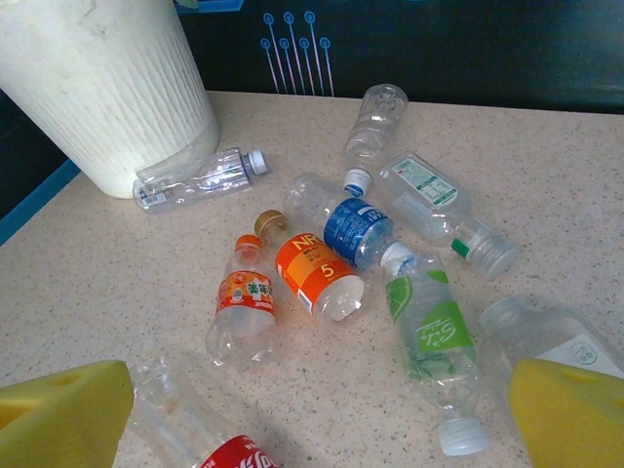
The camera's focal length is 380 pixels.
**Question:** So that the arms' paths don't cross, which object should the right-hand arm in the image handle, the green-labelled bottle at <429, 341> or the red-labelled bottle at <210, 439>?
**Answer:** The green-labelled bottle

**Question:** To crop away whatever lies beyond the blue-labelled bottle at <356, 231>, on the side opposite the red-labelled bottle at <210, 439>, which edge of the image would you trim, right or left?
**Answer:** Right

**Question:** Going sideways from the right border of the picture to the small orange-capped bottle at <246, 302>, would the path cross the green-labelled bottle at <429, 341>'s horizontal position?
**Answer:** Yes

**Question:** Should I tell a person facing the camera to turn to their left from the blue-labelled bottle at <356, 231> to find the small orange-capped bottle at <246, 302>?
**Answer:** No

